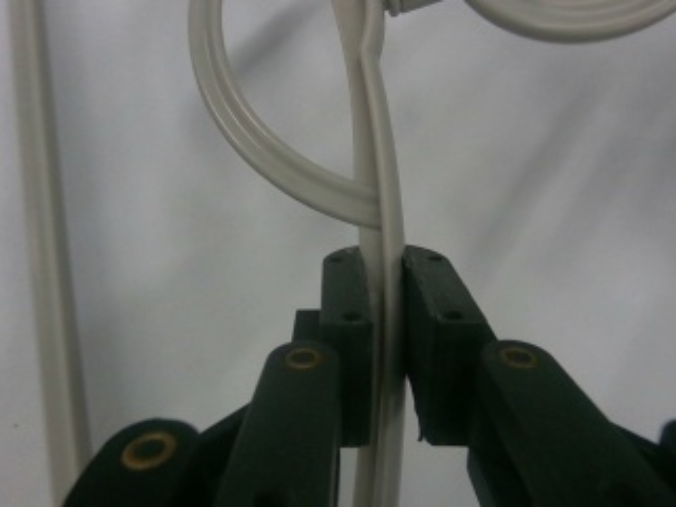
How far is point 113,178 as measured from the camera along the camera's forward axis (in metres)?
0.15

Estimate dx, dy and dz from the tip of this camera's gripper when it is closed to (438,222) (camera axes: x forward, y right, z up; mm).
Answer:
(61, 27, 19)

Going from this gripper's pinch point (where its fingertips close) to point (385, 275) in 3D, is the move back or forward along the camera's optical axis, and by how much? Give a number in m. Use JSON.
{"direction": "back", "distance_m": 0.022}

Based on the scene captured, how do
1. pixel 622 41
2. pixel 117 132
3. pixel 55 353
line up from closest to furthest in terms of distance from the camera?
pixel 55 353
pixel 117 132
pixel 622 41

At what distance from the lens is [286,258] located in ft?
0.51

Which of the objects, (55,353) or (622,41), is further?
(622,41)

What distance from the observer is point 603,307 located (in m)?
0.18

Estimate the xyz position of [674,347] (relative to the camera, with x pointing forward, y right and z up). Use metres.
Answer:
(0.185, 0.139, -0.039)

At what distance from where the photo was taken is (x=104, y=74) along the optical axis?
0.16 metres

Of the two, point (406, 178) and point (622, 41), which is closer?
point (406, 178)

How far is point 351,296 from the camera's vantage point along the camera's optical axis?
0.08 m

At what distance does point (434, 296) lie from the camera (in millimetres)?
80

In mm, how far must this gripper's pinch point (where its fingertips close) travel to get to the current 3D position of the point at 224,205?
68

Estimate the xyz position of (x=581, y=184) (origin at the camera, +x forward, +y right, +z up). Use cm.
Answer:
(19.7, 10.6, 3.0)

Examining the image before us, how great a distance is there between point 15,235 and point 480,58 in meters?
0.19

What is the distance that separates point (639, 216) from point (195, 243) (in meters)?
0.19

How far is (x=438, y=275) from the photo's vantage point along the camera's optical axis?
87mm

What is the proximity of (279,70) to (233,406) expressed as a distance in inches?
4.80

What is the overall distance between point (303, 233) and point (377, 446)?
3.35 inches

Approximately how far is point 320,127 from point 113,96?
72 millimetres

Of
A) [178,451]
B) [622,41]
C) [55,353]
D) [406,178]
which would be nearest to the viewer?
[178,451]

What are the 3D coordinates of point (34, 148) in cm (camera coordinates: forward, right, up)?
(14.3, -9.4, 3.3)

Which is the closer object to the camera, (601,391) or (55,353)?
(55,353)

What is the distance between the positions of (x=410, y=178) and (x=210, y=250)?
0.08 meters

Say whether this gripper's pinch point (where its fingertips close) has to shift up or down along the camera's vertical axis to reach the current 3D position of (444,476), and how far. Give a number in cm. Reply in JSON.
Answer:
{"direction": "down", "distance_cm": 6.4}

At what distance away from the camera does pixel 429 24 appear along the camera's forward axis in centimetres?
20.1

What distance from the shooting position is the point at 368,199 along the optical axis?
94 mm
